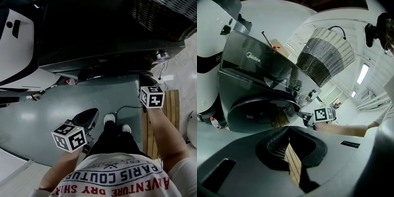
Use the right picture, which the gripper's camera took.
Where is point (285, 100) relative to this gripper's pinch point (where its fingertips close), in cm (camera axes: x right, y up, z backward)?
(-4.6, 4.3, -18.4)

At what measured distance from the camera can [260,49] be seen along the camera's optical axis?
11.4 centimetres

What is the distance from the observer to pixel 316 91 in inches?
15.74

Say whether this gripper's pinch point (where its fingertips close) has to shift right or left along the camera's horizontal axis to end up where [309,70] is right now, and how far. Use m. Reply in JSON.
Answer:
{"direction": "right", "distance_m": 0.108}

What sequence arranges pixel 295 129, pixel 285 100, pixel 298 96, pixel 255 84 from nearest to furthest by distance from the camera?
pixel 295 129
pixel 255 84
pixel 285 100
pixel 298 96

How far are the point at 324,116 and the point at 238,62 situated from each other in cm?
36.6

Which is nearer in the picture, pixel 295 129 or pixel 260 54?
pixel 295 129

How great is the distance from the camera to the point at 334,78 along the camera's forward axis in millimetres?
4399

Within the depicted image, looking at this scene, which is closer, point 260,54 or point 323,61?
point 260,54

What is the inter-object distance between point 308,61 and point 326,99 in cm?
576.1

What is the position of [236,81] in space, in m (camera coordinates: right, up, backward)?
(-0.197, 0.059, -0.135)

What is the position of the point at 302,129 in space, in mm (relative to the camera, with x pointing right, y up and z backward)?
(12, -53, -92)

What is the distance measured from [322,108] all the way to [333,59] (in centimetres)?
35.3

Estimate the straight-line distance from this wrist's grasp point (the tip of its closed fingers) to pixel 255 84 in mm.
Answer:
184

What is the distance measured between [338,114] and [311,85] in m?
5.593

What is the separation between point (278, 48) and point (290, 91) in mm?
973

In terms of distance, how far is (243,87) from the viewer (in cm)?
16.1

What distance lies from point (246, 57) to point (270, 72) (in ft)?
0.294

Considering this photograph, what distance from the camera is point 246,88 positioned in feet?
0.549

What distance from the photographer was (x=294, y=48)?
324.8 cm

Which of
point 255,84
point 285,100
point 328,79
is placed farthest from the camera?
point 328,79

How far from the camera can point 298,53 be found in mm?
3273

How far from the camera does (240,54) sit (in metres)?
0.094

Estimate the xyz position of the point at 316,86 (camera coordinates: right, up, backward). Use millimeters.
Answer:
(128, 77, -352)

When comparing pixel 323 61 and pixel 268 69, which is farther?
pixel 323 61

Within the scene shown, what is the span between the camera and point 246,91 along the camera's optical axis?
6.89 inches
